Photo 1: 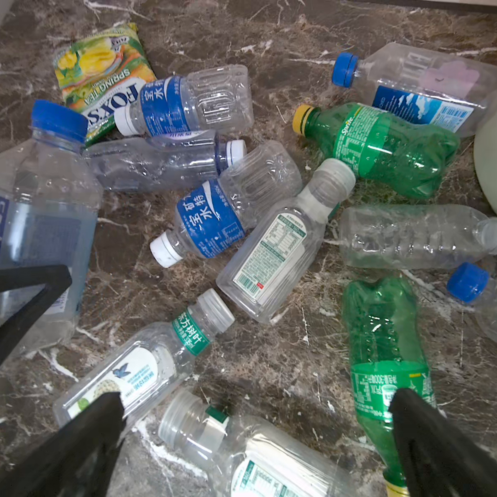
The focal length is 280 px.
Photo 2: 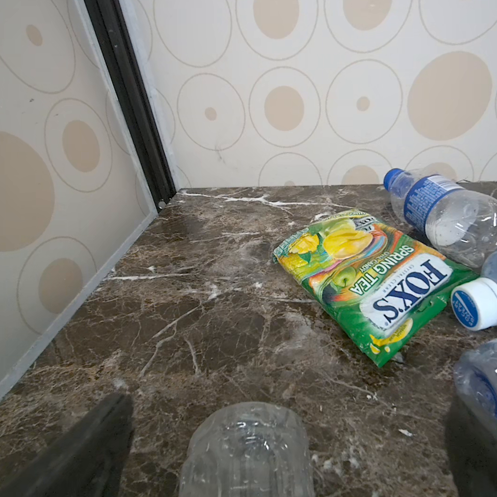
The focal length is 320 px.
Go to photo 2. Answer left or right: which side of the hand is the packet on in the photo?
right

